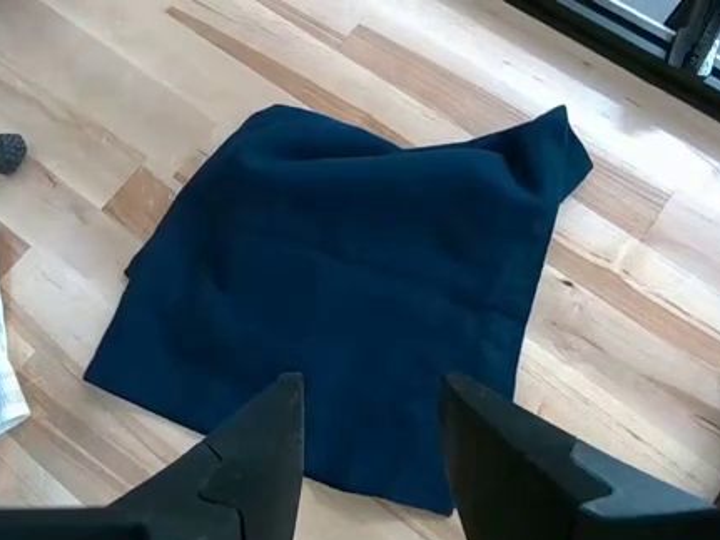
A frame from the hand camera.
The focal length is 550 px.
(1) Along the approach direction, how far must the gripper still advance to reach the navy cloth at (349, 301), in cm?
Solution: 19.1 centimeters
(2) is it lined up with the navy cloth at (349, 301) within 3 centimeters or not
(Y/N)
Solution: N
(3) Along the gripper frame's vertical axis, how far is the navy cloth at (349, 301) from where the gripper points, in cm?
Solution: 5.2 centimeters down
